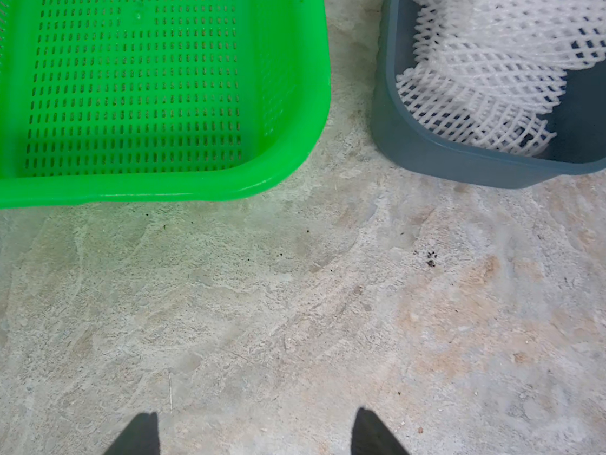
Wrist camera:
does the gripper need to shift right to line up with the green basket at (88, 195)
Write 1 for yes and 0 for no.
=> 0
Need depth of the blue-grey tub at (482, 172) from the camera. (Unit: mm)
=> ~247 mm
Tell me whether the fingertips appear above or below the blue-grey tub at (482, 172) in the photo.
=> Below
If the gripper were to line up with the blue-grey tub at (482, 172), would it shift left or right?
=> Right
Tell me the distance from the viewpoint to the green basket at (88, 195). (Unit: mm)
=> ~176 mm
